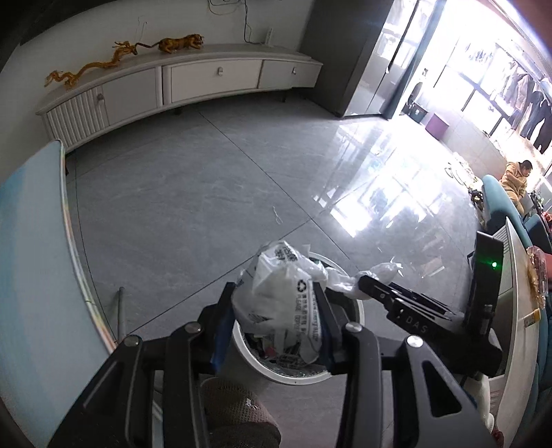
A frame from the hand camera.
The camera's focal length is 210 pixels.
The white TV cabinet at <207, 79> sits 34.5in from the camera.
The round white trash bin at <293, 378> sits 10.7in from the camera.
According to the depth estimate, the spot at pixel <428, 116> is 89.6in from the camera.
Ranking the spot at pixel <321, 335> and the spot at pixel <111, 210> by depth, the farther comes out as the spot at pixel <111, 210>.
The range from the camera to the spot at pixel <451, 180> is 63.6in.
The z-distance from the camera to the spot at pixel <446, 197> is 52.7in.
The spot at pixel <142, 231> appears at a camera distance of 24.6in.
